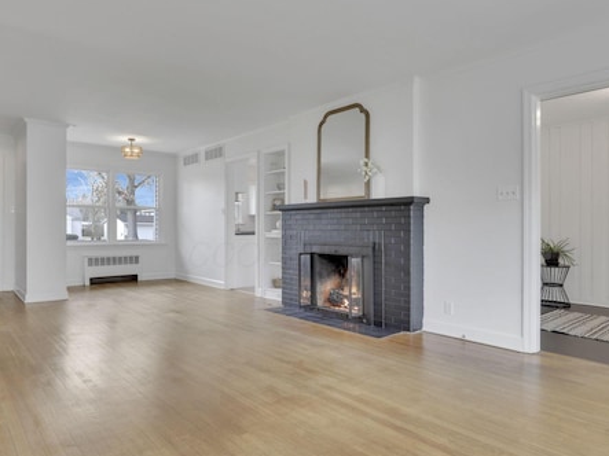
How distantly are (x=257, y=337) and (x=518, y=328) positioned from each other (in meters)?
2.30

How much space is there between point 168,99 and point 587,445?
196 inches

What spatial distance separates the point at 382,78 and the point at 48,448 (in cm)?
424

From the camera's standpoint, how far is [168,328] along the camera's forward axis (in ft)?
14.8

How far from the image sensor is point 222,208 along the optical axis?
25.5 feet

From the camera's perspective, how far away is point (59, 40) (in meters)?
3.60

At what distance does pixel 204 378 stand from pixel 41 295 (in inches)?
171

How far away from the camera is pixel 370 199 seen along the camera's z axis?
16.1ft

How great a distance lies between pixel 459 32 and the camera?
368 cm

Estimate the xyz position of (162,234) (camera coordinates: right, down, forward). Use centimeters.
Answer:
(-287, 13, 898)

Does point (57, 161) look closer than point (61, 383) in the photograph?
No

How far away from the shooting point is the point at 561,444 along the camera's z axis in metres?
2.18

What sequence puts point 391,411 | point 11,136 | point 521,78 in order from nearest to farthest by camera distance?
point 391,411 → point 521,78 → point 11,136

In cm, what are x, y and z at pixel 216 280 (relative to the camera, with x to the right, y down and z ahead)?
(-157, 95, 789)

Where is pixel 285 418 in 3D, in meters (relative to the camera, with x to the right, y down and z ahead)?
(-0.11, 1.03, 2.39)

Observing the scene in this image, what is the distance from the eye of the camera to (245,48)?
388 centimetres

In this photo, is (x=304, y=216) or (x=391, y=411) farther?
(x=304, y=216)

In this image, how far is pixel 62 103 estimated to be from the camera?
537cm

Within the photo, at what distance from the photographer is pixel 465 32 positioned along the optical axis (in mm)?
3684

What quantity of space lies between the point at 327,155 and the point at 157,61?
229 centimetres

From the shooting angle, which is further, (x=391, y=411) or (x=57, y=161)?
(x=57, y=161)

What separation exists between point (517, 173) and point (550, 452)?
8.23ft

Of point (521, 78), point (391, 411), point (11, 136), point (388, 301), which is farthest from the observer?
point (11, 136)
